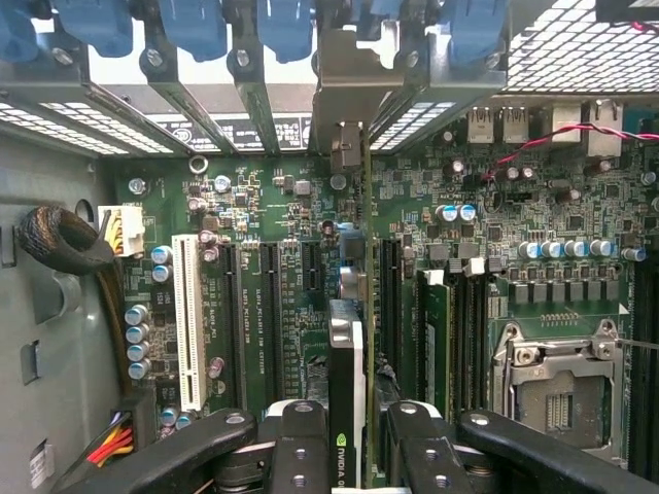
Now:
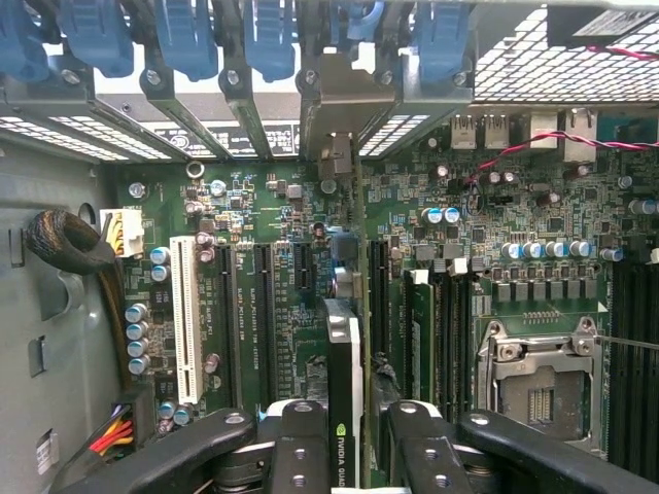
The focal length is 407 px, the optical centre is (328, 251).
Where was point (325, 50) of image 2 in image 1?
[344, 28]
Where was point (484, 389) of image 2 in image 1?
[500, 395]
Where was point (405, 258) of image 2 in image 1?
[418, 258]
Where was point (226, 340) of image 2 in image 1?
[230, 343]
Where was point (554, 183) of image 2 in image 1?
[574, 179]
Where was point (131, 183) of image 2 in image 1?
[131, 179]
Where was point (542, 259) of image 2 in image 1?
[561, 259]
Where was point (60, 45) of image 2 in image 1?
[50, 21]
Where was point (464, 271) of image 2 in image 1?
[481, 271]
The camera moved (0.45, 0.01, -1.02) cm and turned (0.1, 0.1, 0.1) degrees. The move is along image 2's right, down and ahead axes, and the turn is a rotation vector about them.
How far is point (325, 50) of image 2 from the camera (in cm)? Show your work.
Same point in image 1: (344, 28)
Lens distortion: small
Corrected for the turn = (344, 28) rotated by (-0.1, -0.1, -0.1) degrees = (343, 29)
Parallax in y = 29 - 50 = -21 px
Pixels from centre = 29 - 251 = -222 px
Depth = (focal length × move down - pixels from centre × move ahead) / parallax = (407 × 0.01 - (-222) × (-1.02)) / (-21) = (4.07 - 226.44) / (-21) = -222.37 / (-21) = 10.6 cm
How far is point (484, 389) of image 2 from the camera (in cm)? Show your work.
Same point in image 1: (500, 395)
Lens distortion: small
Corrected for the turn = (500, 395) rotated by (-0.1, -0.1, -0.1) degrees = (500, 395)
Parallax in x = 500 - 484 = 16 px
Pixels from centre = 500 - 328 = 172 px
Depth = (focal length × move right - pixels from centre × move ahead) / parallax = (407 × 0.45 - 172 × (-1.02)) / 16 = (183.15 - (-175.44)) / 16 = 358.59 / 16 = 22.4 cm
